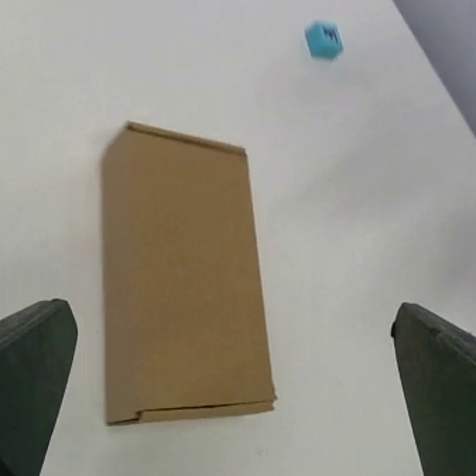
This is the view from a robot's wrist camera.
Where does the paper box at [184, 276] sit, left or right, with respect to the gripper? left
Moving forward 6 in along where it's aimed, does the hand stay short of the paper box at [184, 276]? No.
